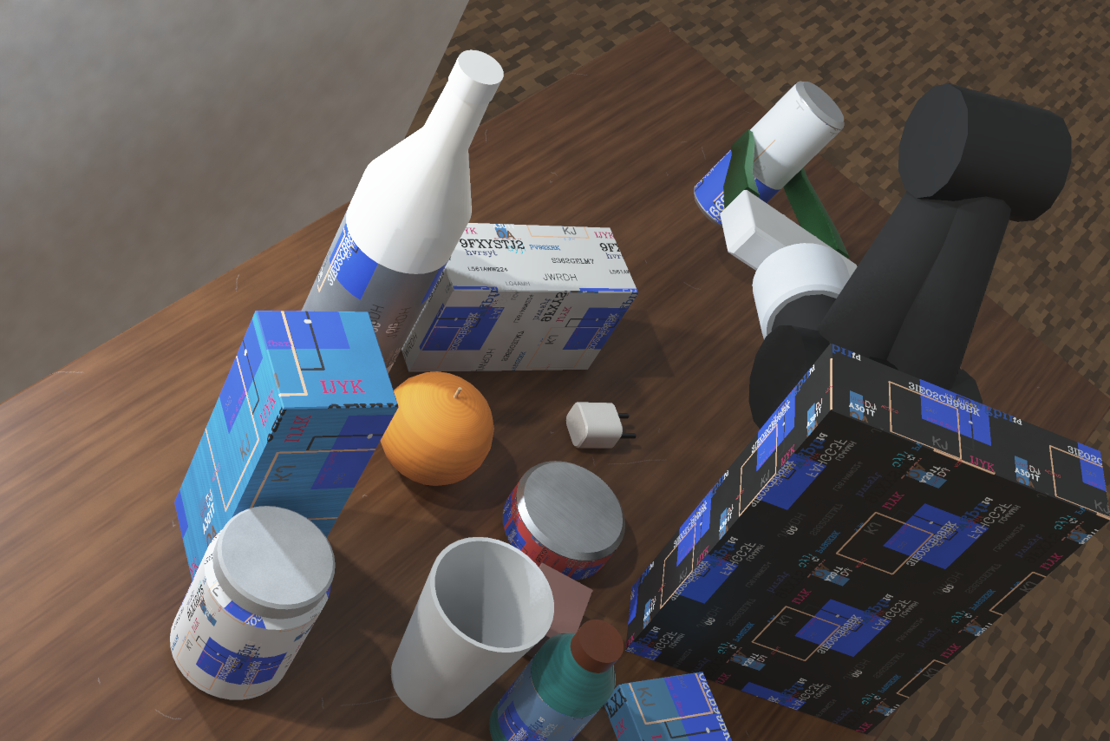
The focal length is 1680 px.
* **dist the can at (778, 146) to the box at (289, 424):** 1.9 feet
* **the box at (289, 424) distance from viewpoint:** 3.1 feet
* **depth of the cup at (483, 610):** 3.6 feet
* **which farther the can at (778, 146) or the spot at pixel (768, 558):** the can at (778, 146)
* **the spot at pixel (548, 113) z distance from camera:** 5.0 feet
* **camera range to the spot at pixel (714, 219):** 4.6 feet
* **the spot at pixel (578, 291) z-depth:** 4.1 feet
* **the spot at pixel (197, 221) range from camera:** 5.5 feet
